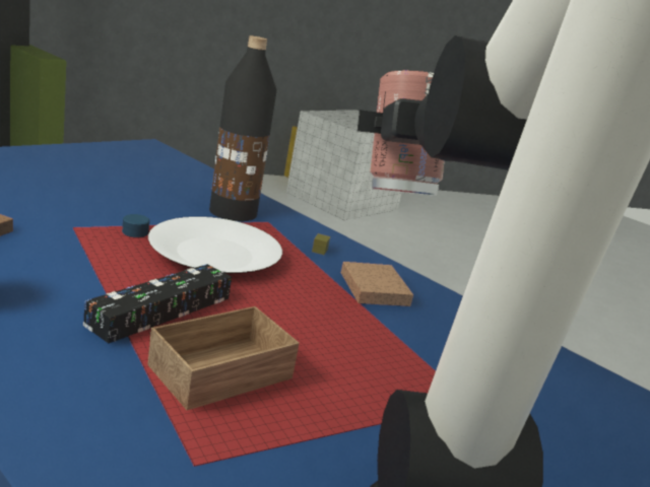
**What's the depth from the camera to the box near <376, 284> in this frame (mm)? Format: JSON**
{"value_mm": 965}

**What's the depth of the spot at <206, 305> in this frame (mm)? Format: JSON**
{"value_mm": 847}

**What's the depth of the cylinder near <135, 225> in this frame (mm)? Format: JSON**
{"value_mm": 996}

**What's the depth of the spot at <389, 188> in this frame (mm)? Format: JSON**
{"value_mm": 760}

